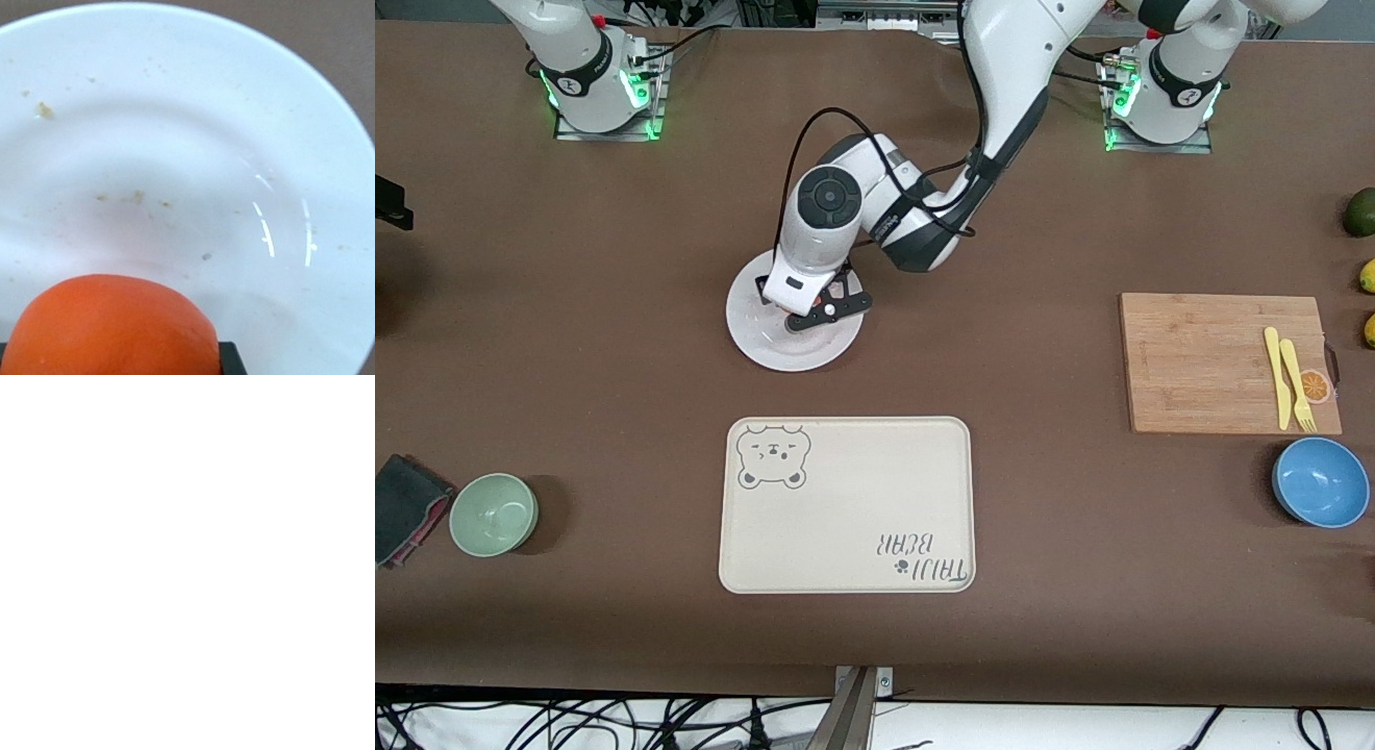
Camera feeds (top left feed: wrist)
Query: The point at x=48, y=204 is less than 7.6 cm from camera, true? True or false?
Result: False
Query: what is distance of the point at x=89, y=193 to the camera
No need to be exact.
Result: 18 cm
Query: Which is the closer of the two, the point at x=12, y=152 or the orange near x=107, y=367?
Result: The orange near x=107, y=367
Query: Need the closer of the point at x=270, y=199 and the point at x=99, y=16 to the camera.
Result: The point at x=99, y=16
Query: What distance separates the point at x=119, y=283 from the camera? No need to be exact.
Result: 14 cm
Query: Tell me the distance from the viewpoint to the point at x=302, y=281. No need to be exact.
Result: 20 cm
